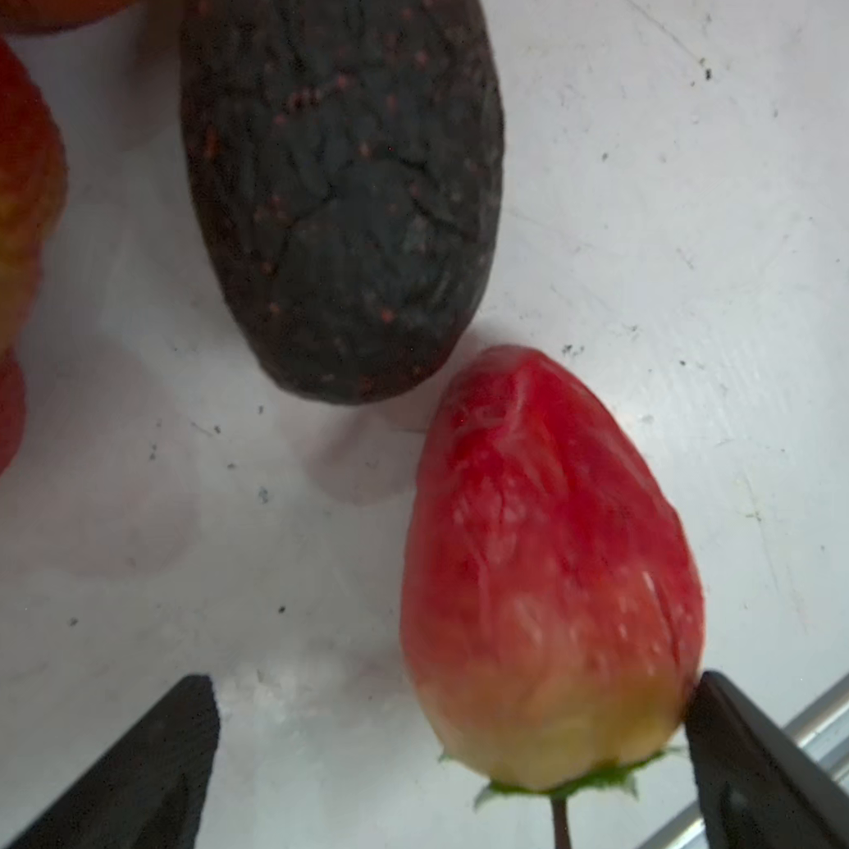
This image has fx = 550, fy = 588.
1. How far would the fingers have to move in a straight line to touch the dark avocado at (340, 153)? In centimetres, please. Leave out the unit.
8.4
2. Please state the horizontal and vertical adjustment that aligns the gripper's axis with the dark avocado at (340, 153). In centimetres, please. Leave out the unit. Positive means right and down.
-1.2, -8.2
